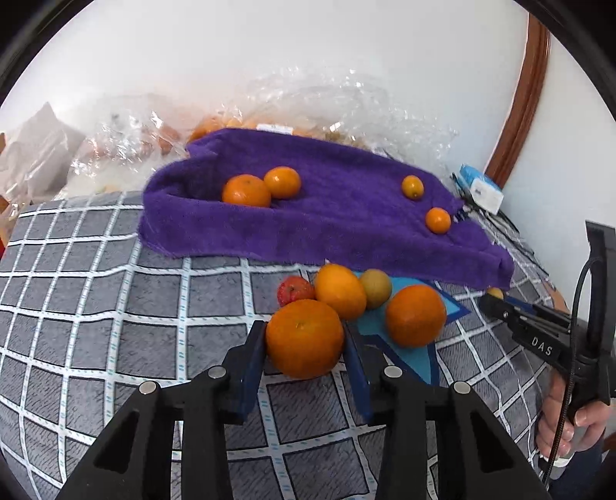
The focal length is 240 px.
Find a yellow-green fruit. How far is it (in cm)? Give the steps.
Location: (375, 289)
Opposite edges: (372, 269), (381, 305)
Size in pixels = √((381 − 372)² + (305 − 269)²) = 37 px
Actual size ≈ 2.5 cm
Distance from the camera = focal length × actual size / size in pixels = 240 × 2.5 / 37 = 16.2 cm
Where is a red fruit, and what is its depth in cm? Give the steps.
Location: (294, 289)
Opposite edges: (277, 293), (311, 285)
Size in pixels = √((311 − 277)² + (293 − 285)²) = 35 px
Actual size ≈ 2.1 cm
Distance from the camera = focal length × actual size / size in pixels = 240 × 2.1 / 35 = 14.4 cm
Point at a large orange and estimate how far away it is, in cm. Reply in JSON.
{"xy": [303, 339], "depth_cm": 9.9}
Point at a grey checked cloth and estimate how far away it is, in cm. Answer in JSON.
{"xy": [115, 307], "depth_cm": 11.5}
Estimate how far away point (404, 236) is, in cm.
17.0
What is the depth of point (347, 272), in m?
0.147
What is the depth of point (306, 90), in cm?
31.8
